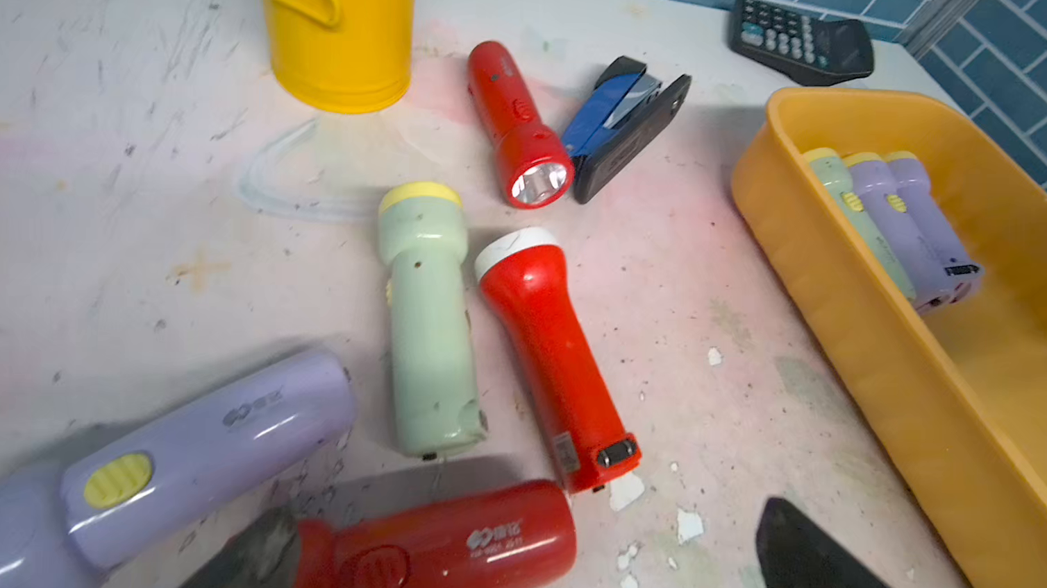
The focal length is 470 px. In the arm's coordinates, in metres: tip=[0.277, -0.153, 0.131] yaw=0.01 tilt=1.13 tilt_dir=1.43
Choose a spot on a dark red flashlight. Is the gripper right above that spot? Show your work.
Dark red flashlight: pixel (439, 555)
Going straight down, the gripper lands at: (453, 550)
Error right in the picture ≈ -0.005 m
Error up in the picture ≈ -0.001 m
Picture right, in the arm's axes = (cos(yaw), sin(yaw)) = (cos(0.01), sin(0.01)) = (1.000, 0.010)
Picture up, in the arm's axes = (-sin(yaw), cos(yaw)) = (-0.010, 1.000)
Move = error right × picture right + error up × picture up = -0.005 × (1.000, 0.010) + (-0.001) × (-0.010, 1.000) = (-0.005, -0.001) m
Goal = tip + move = (0.277, -0.153) + (-0.005, -0.001) = (0.272, -0.154) m
Distance to move = √((-0.005)² + (-0.001)²) = 0.005 m
Lined up (within 0.02 m)? 0.005 < 0.02, so yes
